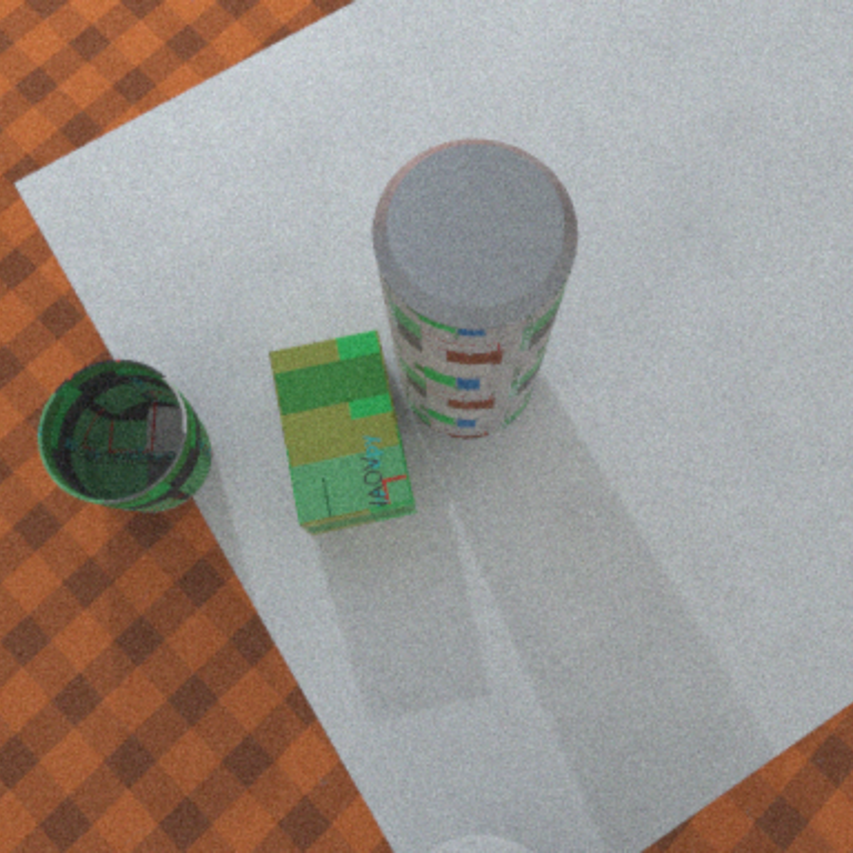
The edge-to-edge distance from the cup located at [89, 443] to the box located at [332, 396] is 2.9 centimeters.
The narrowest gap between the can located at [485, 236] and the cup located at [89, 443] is 7.4 centimeters.
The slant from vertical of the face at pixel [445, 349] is 0 deg.
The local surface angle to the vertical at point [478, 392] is 0 deg.
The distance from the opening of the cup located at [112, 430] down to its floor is 4.0 centimeters.
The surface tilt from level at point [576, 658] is 0 deg.
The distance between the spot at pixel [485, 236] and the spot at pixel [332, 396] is 11.6 centimeters.
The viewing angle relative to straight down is 14 deg.
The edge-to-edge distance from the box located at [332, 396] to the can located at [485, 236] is 0.4 centimeters.
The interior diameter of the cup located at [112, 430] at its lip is 4.8 centimeters.
